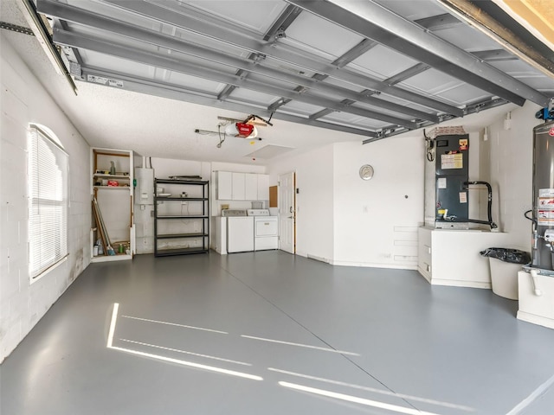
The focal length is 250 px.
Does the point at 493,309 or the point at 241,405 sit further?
the point at 493,309

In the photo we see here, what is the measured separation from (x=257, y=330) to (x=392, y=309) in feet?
5.03

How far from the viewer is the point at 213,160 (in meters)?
6.57

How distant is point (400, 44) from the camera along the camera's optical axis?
172 cm

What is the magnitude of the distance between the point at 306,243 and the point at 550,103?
4164 millimetres

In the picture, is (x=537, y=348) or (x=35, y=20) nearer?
(x=35, y=20)

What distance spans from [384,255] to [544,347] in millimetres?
2527

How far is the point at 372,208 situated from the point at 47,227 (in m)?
4.69

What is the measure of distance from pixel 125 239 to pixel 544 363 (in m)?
6.85

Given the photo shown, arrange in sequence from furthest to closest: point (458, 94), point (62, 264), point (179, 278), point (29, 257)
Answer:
point (179, 278)
point (62, 264)
point (458, 94)
point (29, 257)

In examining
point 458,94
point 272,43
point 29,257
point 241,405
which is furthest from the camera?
point 458,94

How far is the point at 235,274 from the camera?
4.20 m

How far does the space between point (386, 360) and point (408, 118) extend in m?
3.04

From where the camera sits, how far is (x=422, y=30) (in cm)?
157

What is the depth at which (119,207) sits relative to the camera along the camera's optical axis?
5.74 m

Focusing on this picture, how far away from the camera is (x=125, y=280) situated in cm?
381

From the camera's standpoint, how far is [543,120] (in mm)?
2688

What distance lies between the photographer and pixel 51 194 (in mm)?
2830

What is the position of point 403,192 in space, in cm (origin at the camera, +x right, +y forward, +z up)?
(226, 440, 27)

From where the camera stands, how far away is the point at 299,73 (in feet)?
7.34

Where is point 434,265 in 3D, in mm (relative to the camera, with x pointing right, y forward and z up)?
(2291, 3596, -852)

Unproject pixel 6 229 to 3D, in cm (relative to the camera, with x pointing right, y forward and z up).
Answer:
(-204, 186, -17)

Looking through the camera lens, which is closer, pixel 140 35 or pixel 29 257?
pixel 140 35
